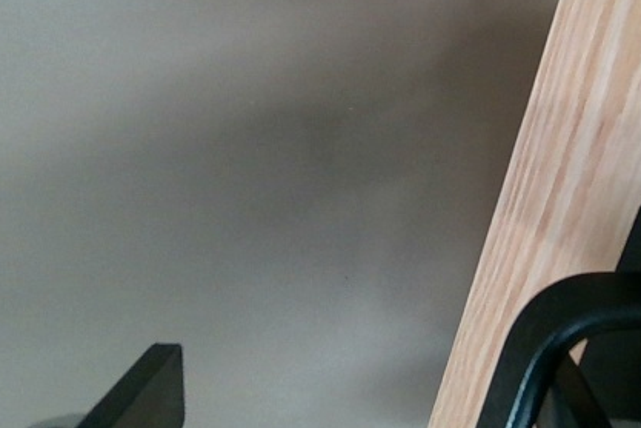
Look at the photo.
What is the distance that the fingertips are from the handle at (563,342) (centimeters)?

6 cm.

